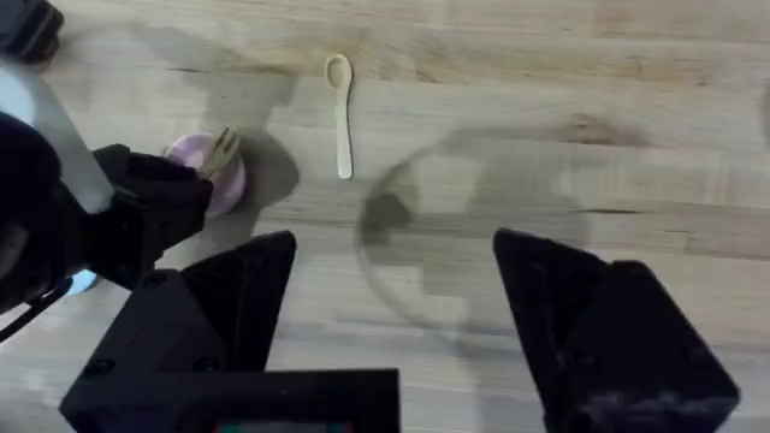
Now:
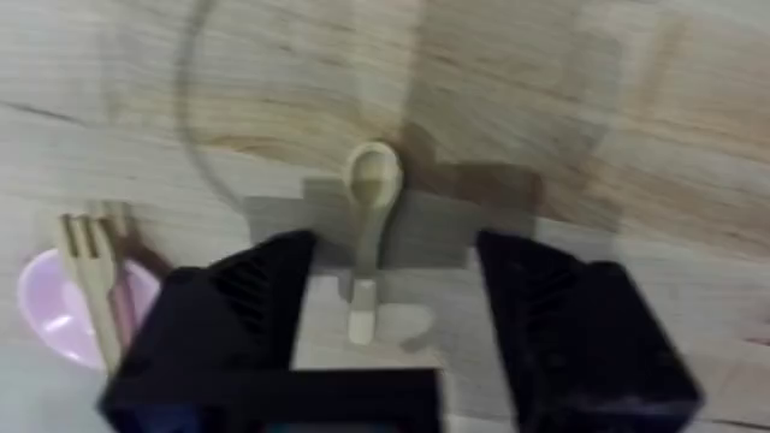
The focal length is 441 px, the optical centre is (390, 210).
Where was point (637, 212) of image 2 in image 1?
[472, 70]
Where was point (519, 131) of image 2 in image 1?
[402, 39]
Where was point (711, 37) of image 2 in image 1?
out of view
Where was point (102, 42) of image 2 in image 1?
[217, 33]
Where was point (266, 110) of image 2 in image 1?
[286, 50]
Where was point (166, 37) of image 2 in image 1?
[243, 26]
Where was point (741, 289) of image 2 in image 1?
[548, 107]
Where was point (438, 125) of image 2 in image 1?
[364, 43]
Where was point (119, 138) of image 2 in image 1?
[220, 76]
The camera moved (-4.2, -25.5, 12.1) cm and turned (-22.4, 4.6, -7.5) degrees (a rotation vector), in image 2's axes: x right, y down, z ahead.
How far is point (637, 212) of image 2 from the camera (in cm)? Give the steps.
In image 1: (472, 70)
Lens distortion: small
Corrected for the turn = (472, 70) rotated by (22.4, -4.6, 7.5) degrees = (485, -141)
Shift in y = -141 - 212 = -353 px
Pixels from centre = -141 - 210 = -351 px
Depth = (focal length * move down - pixels from centre * move ahead) / shift = (441 * (-25.5) - (-351) * 12.1) / (-353) = (-11245.5 - (-4247.1)) / (-353) = -6998.4 / (-353) = 19.8 cm
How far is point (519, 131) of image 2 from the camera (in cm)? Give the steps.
In image 1: (402, 39)
Lens distortion: small
Corrected for the turn = (402, 39) rotated by (22.4, -4.6, 7.5) degrees = (407, -207)
Shift in y = -207 - 131 = -338 px
Pixels from centre = -207 - 210 = -417 px
Depth = (focal length * move down - pixels from centre * move ahead) / shift = (441 * (-25.5) - (-417) * 12.1) / (-338) = (-11245.5 - (-5045.7)) / (-338) = -6199.8 / (-338) = 18.3 cm
